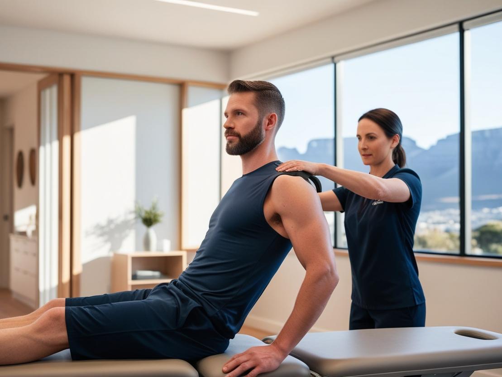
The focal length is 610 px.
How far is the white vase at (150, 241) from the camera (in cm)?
502.7
